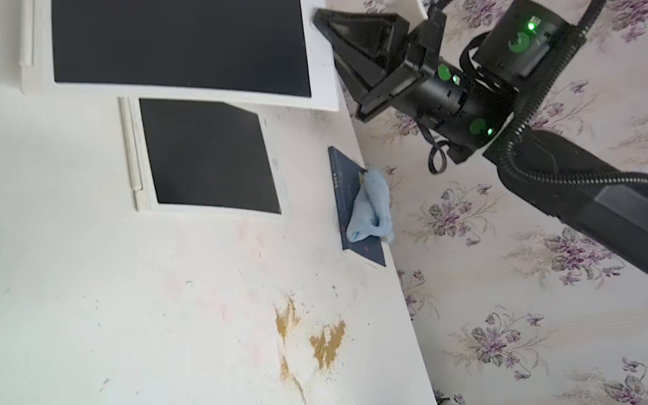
Q1. In this picture, how far from the camera is the light blue cloth @ (370, 206) (centimetres)? Use a full sentence.
A1. Along the camera's viewing axis, the light blue cloth @ (370, 206) is 69.2 cm out.

Q2. Let me know the depth of the surface at (554, 173). Report lengths in centimetres. Use a full sentence.
A2. The distance between the lens and the surface at (554, 173) is 39.3 cm.

Q3. What's the depth to the surface at (269, 183) (centimetres)? Use a full sentence.
A3. Measured from the camera, the surface at (269, 183) is 53.1 cm away.

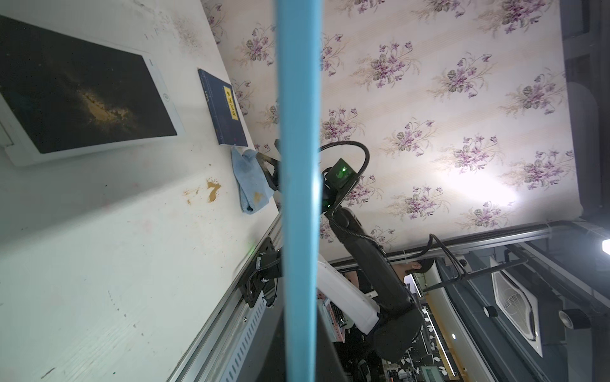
Q4. In this picture, how far from the camera is the surface at (193, 311) (centimetres)? Use a full sentence.
A4. Along the camera's viewing axis, the surface at (193, 311) is 36.0 cm out.

Q5. Let me know the depth of the crumpled blue cloth @ (250, 178). Report lengths in centimetres. Use a full sentence.
A5. The distance between the lens and the crumpled blue cloth @ (250, 178) is 61.8 cm.

Q6. What's the depth to the surface at (332, 317) (centimetres)? Use a full sentence.
A6. Measured from the camera, the surface at (332, 317) is 83.7 cm away.

